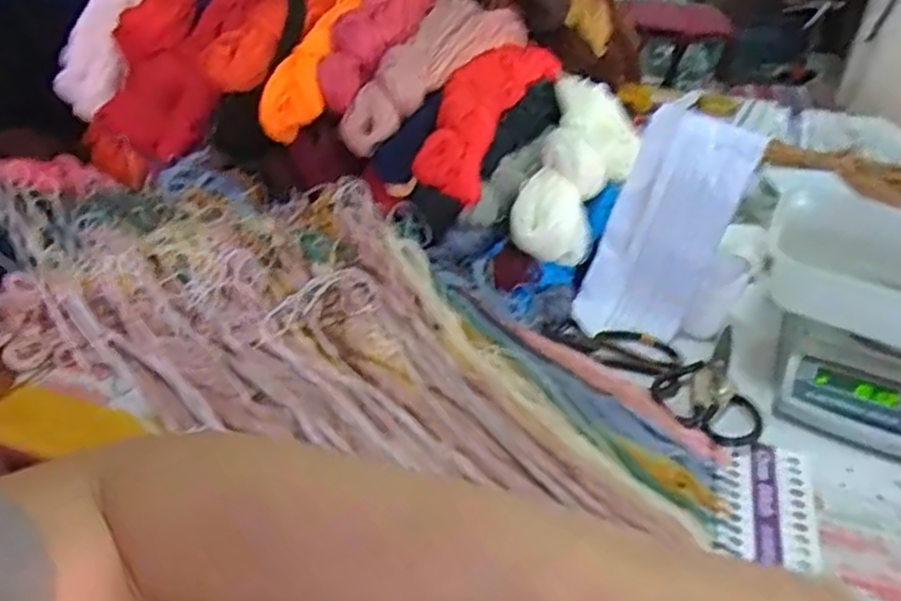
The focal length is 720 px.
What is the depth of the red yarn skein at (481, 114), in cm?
87.5
